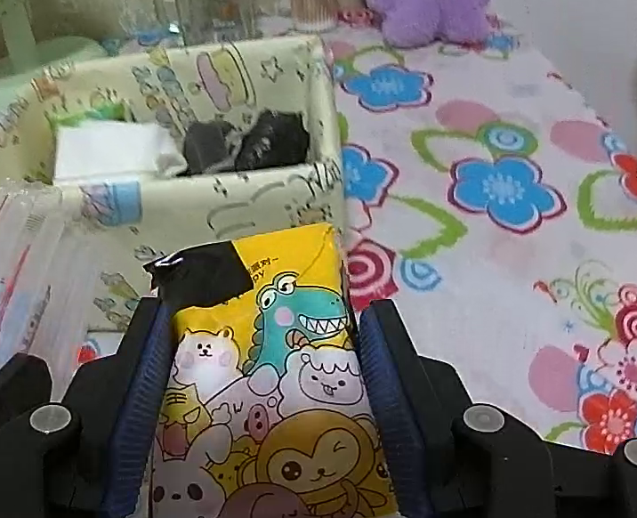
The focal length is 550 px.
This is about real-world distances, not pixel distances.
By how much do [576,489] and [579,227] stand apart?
0.916ft

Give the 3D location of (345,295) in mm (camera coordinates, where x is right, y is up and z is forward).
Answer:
(6, -8, 122)

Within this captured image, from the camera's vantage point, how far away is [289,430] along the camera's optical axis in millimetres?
101

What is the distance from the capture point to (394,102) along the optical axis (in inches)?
17.50

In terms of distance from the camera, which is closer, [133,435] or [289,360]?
[133,435]

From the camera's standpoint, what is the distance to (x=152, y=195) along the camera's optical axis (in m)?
0.212

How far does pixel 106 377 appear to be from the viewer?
0.293ft

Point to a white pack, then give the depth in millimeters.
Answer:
(115, 149), 291 millimeters

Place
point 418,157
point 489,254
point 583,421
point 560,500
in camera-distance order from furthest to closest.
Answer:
1. point 418,157
2. point 489,254
3. point 583,421
4. point 560,500

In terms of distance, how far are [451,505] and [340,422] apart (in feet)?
0.110

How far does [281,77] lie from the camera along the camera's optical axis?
13.04 inches

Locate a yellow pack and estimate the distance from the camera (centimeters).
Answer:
(270, 394), 10.5 centimeters

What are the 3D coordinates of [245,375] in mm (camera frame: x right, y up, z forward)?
(-14, -24, 109)

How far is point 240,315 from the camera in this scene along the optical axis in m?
0.117

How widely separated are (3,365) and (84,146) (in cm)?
20.2

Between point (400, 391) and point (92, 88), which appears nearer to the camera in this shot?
point (400, 391)

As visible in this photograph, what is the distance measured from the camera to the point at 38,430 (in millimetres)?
73

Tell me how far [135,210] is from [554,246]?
9.28 inches

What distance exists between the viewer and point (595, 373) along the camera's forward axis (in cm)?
24.1
